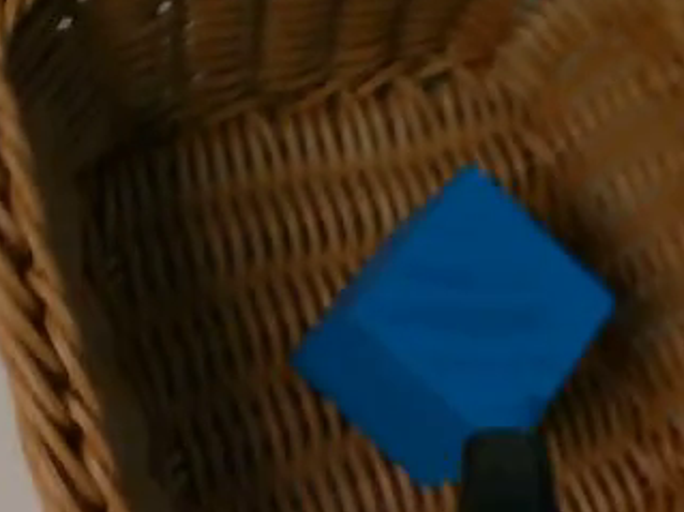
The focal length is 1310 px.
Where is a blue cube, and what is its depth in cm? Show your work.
Location: (464, 326)
Endpoints: (366, 433), (550, 238)
Span in pixels = √((550 - 366)² + (433 - 238)²) = 268 px
Actual span ≈ 6.9 cm
Depth = focal length · actual span / span in pixels = 1310 · 6.9 / 268 = 33.7 cm
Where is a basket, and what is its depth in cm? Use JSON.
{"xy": [206, 97], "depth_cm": 36.3}
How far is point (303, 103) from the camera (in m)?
0.38
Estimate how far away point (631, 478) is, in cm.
36.9
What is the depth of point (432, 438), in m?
0.32
